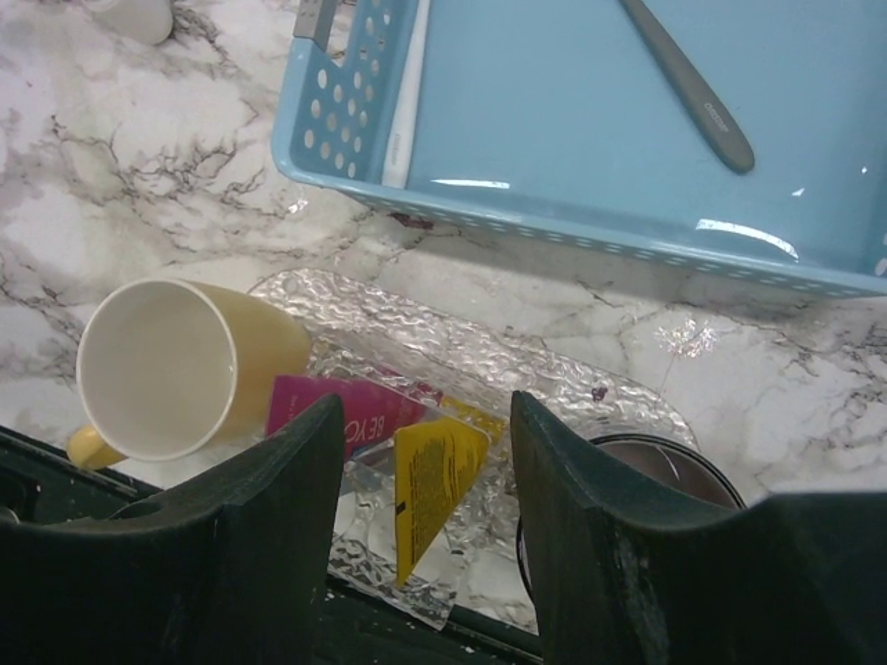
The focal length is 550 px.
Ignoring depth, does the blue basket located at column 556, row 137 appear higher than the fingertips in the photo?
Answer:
yep
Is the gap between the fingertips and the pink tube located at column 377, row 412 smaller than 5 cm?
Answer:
nope
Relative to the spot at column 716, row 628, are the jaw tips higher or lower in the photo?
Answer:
higher
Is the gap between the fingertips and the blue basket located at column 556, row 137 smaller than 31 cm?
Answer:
yep
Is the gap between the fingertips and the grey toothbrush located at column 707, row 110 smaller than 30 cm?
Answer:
yep
